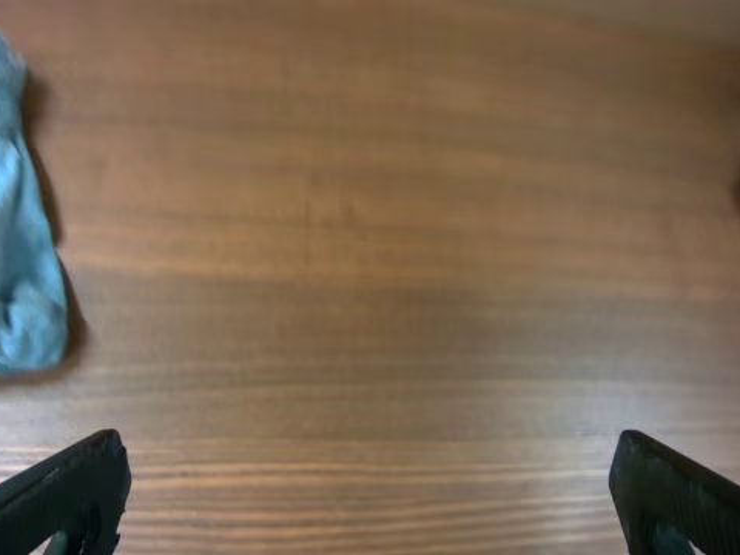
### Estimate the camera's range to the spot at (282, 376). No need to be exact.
36 centimeters

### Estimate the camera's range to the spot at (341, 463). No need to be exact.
34 centimeters

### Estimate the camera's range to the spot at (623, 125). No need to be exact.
56 centimeters

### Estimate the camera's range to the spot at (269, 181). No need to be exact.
42 centimeters

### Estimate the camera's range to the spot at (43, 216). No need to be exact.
35 centimeters

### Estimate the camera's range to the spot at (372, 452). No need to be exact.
35 centimeters

